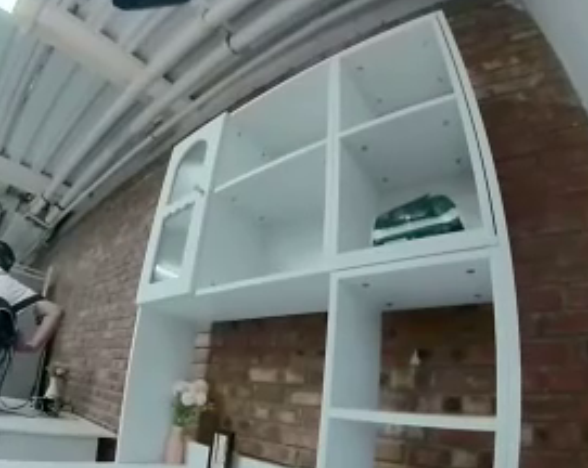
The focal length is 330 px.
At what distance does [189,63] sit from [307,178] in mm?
1371

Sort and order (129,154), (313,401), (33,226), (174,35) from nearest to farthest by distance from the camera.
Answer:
(313,401)
(174,35)
(129,154)
(33,226)

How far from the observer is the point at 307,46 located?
164.6 cm

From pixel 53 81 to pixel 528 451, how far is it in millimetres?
3328

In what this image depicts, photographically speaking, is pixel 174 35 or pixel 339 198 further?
pixel 174 35

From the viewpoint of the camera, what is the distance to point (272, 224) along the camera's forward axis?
45.55 inches

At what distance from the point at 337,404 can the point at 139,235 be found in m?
1.911

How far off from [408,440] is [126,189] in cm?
269.1

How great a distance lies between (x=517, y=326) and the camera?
1.323 feet

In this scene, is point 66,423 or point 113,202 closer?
point 66,423

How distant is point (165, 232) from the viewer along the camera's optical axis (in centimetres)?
109.1

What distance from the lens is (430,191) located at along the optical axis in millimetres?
855

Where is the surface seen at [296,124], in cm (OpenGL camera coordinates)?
(1.0, 38.8, -117.5)

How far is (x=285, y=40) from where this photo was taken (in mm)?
1571

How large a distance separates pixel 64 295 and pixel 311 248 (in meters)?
2.792

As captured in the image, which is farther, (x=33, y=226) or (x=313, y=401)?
(x=33, y=226)

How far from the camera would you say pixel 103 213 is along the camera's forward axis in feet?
8.999

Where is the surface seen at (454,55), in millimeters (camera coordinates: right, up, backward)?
(356, 412, -694)

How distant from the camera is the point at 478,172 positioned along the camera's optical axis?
545 millimetres

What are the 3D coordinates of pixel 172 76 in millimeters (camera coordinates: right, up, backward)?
(-711, 981, -1907)

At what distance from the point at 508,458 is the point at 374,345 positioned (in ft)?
1.271

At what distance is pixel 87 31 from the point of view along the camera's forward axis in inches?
71.12

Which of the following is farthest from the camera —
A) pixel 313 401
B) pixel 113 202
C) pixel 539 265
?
pixel 113 202
